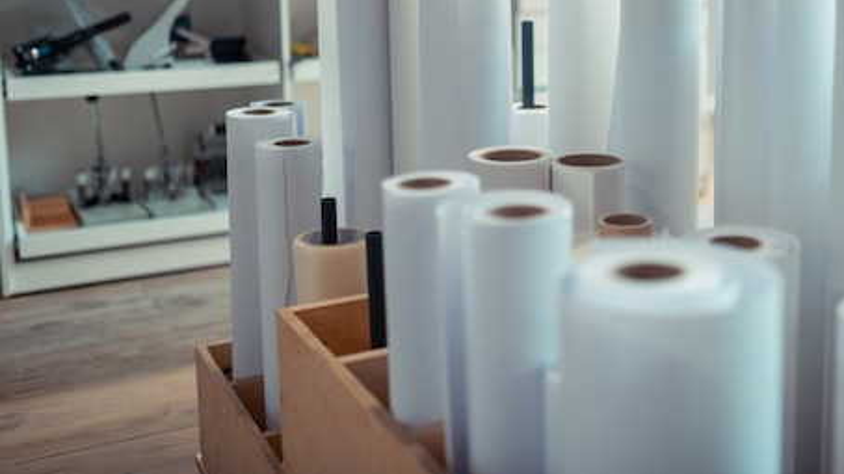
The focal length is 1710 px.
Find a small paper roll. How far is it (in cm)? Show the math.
Pixel: (512, 168)
Edge pixels: (469, 164), (549, 171)
Size in the image = sqrt((549 - 469)**2 + (171 - 164)**2) = 80 px
Actual size ~ 14.7 cm
Distance = focal length * actual size / size in the image = 1710 * 14.7 / 80 = 314.2 cm
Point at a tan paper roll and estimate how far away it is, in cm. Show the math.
Pixel: (329, 266)
Edge pixels: (296, 279), (363, 251)
Size in the image = sqrt((363 - 296)**2 + (279 - 251)**2) = 73 px
Actual size ~ 14.3 cm
Distance = focal length * actual size / size in the image = 1710 * 14.3 / 73 = 335.0 cm
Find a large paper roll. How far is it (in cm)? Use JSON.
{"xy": [659, 69], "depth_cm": 311.6}
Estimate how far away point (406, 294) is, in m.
2.87
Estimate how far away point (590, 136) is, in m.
3.32
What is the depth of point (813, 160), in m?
2.96
